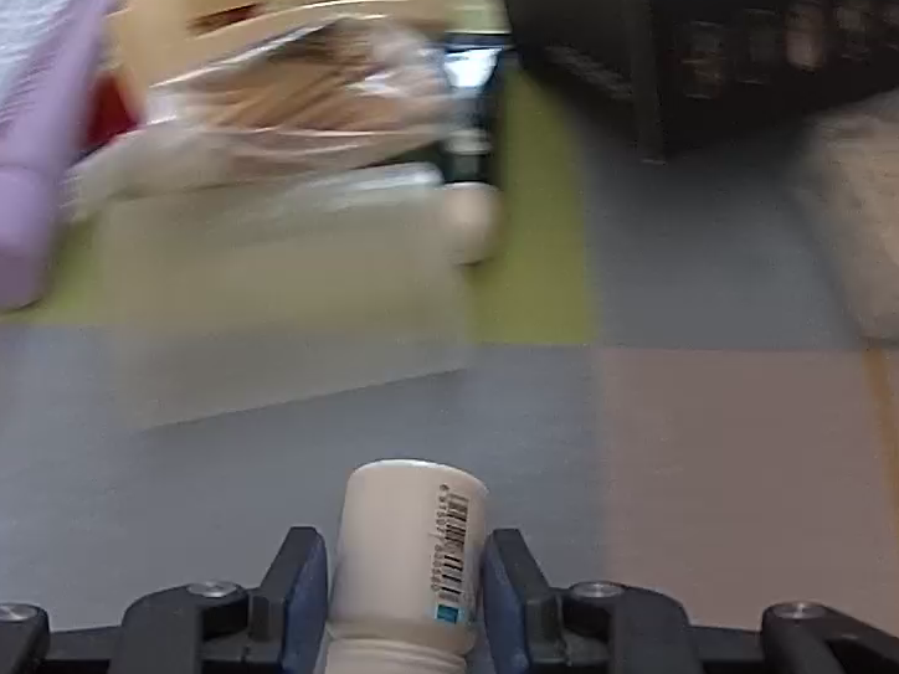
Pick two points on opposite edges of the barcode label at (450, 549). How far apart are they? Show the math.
Actual span ≈ 2.1 cm
Edges: (448, 621), (453, 491)
Span in the image = √((453 - 448)² + (621 - 491)²) = 130 px
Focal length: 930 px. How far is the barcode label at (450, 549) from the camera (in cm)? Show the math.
Distance from the camera = focal length × actual span / span in the image = 930 × 2.1 / 130 = 15.0 cm
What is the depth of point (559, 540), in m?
0.182
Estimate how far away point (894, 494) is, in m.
0.183
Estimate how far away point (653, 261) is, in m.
0.215
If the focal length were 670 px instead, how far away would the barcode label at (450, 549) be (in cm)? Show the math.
Distance from the camera = focal length × actual span / span in the image = 670 × 2.1 / 130 = 10.8 cm
